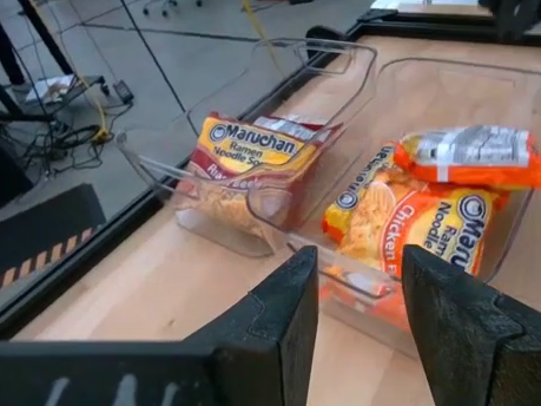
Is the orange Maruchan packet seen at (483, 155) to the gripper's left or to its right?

The orange Maruchan packet seen at (483, 155)? right.

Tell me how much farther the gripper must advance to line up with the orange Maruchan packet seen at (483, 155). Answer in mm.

174mm or so.

